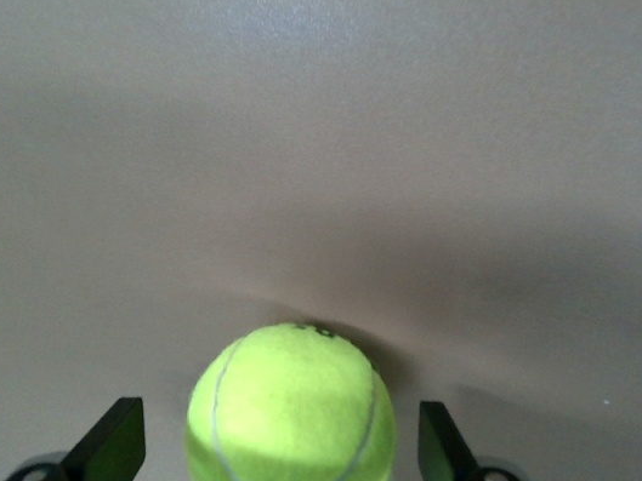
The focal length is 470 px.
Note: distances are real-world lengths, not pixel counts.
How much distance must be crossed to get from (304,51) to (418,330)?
0.098m

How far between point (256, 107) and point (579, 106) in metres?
0.097

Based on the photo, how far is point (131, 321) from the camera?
0.181 m

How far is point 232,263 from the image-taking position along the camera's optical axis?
0.167m

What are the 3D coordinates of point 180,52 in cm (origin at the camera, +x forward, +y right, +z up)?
(15.3, -4.6, 6.2)

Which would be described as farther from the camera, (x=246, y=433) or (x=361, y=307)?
(x=361, y=307)

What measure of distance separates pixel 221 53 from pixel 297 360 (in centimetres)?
10.0

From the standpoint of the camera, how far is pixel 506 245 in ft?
0.485

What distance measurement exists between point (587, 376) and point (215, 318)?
129 mm

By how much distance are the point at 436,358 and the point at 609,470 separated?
7.0 cm

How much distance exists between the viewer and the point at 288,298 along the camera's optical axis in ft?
0.545

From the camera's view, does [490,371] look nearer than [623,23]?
No

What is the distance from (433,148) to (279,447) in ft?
0.321

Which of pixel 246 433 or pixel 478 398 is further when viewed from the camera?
pixel 478 398

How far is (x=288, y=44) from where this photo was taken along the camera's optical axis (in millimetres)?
146

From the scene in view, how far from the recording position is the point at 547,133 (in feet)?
0.453

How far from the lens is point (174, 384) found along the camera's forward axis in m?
0.184

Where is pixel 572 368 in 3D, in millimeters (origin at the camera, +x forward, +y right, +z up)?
(153, 82, -42)

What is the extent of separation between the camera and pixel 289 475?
0.124 m

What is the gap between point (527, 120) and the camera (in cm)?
13.8

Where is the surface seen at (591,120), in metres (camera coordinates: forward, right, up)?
(0.135, 0.078, 0.035)
